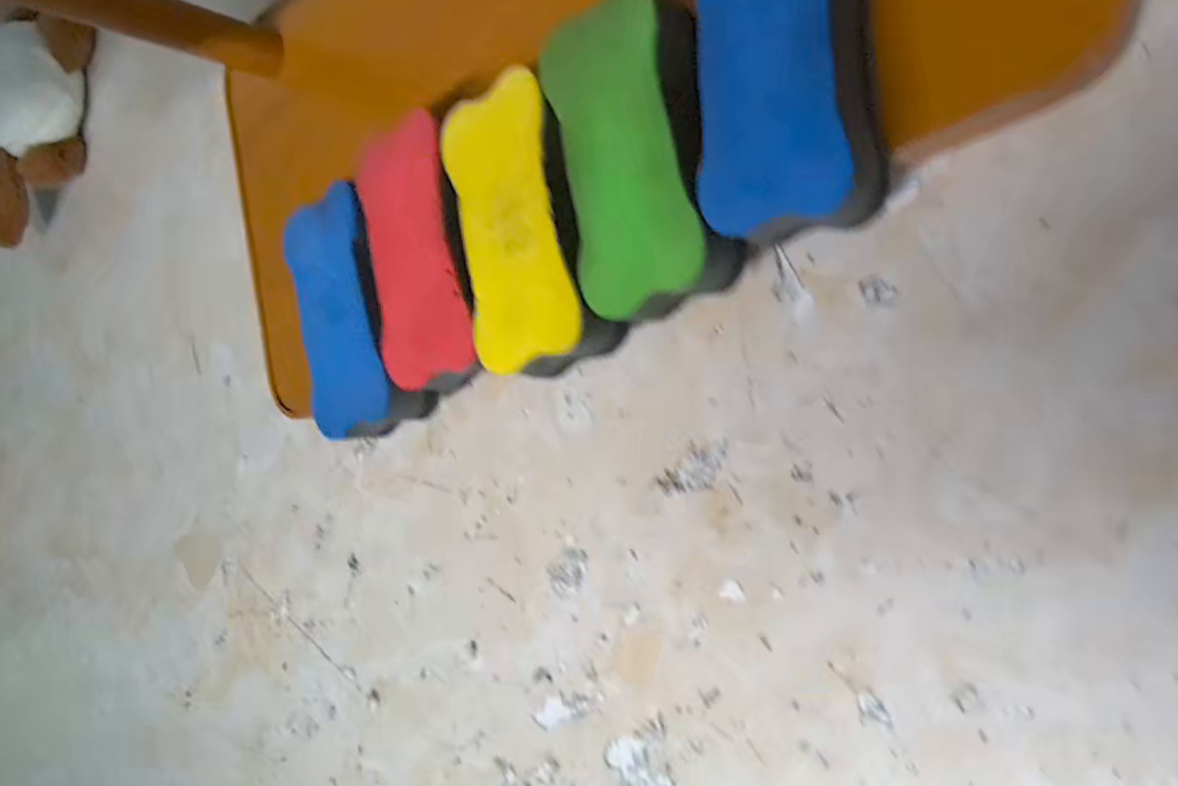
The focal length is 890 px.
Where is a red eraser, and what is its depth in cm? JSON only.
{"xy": [430, 352], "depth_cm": 24.3}
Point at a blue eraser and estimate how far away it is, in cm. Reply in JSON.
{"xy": [791, 148], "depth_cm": 18.2}
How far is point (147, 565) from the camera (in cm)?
39.7
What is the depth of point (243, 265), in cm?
34.5
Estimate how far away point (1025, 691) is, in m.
0.190
